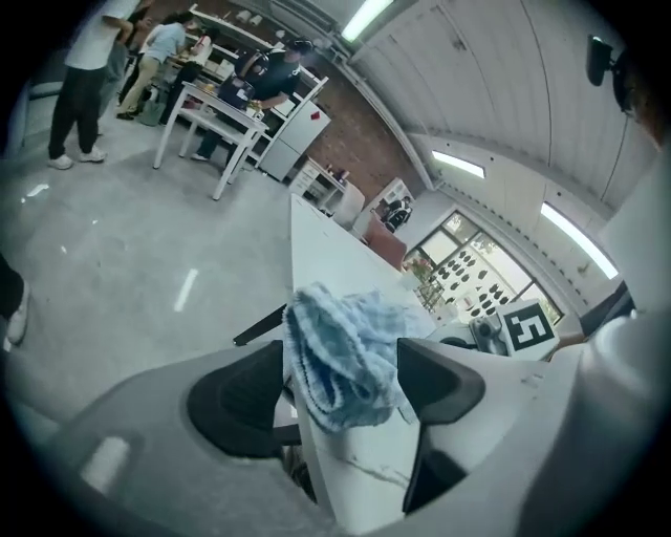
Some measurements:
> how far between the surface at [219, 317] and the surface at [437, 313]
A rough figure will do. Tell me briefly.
The straight-line distance between the surface at [219, 317] and the surface at [437, 313] is 3.3 m.
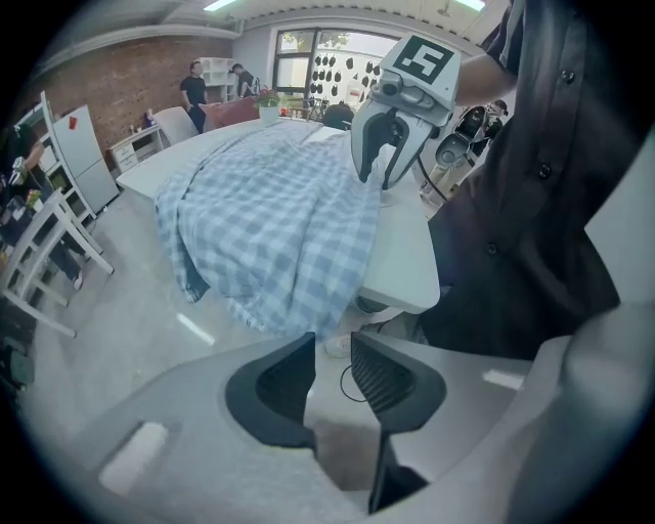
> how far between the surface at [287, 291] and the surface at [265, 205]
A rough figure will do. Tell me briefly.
The straight-line distance between the surface at [287, 291] and the surface at [265, 205] is 0.1 m.
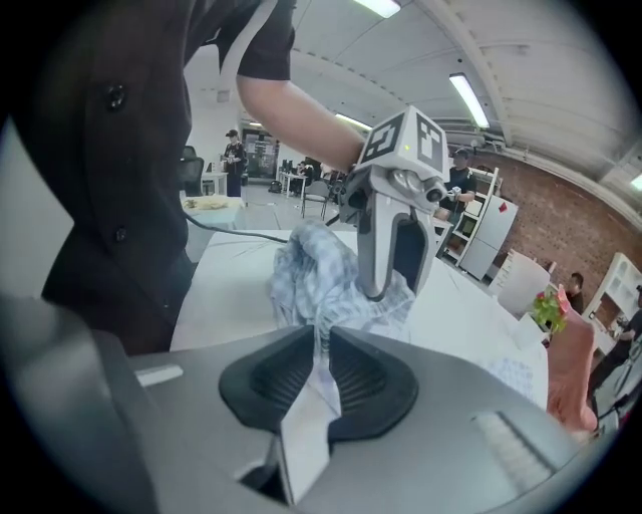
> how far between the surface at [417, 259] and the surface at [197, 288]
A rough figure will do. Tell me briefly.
The straight-line distance between the surface at [417, 259] and the surface at [197, 288] is 0.3 m.
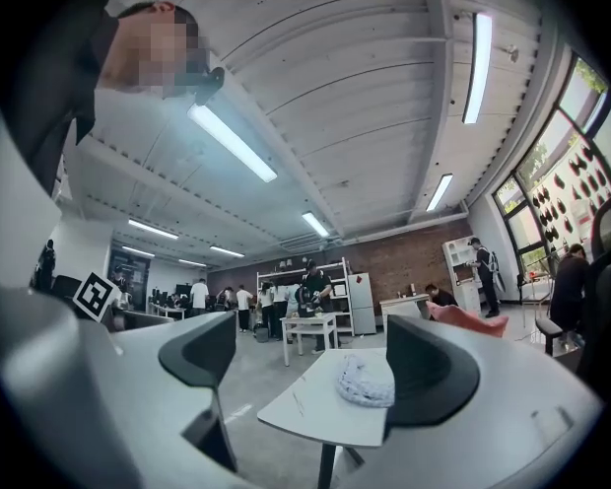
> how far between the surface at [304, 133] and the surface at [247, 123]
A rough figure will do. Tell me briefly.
The straight-line distance between the surface at [304, 133] and the surface at [247, 123] is 0.7 m.
